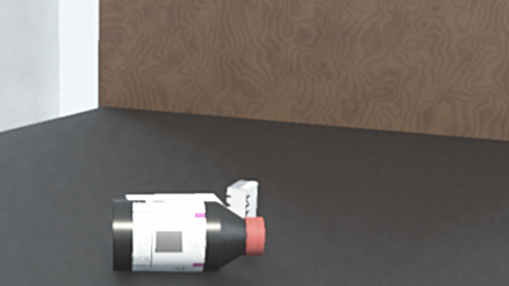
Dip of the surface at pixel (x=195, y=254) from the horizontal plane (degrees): 75
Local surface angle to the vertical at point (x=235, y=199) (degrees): 0
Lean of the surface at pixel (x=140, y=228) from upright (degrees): 26
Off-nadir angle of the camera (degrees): 81
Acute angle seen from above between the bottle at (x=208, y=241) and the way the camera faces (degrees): 81
